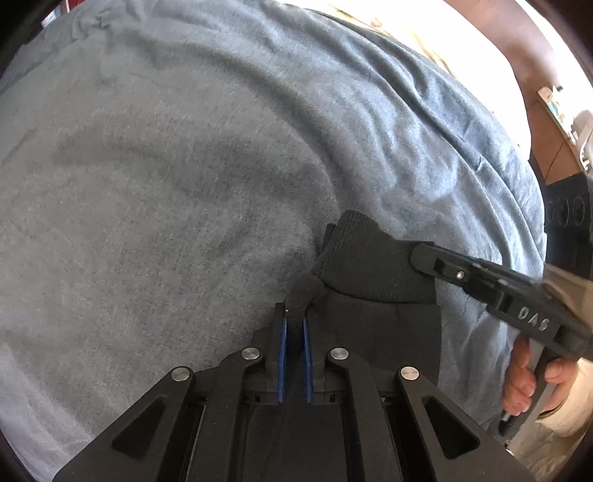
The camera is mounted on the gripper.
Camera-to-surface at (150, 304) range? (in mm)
115
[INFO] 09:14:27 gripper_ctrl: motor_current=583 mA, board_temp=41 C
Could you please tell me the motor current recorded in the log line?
The recorded motor current is 583 mA.
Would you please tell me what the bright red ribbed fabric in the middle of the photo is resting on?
The ribbed fabric is actually black or dark grey rather than red, and it is resting on a grey-blue cloth.
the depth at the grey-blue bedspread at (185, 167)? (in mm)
132
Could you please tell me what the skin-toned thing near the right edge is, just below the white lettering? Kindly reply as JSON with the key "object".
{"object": "human hand"}
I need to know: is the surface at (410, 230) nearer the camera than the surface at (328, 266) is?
no
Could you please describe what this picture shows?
Black gripper jaws hold a dark piece of fabric over a wrinkled grey-blue cover, while a second black gripper reaches in from the right.
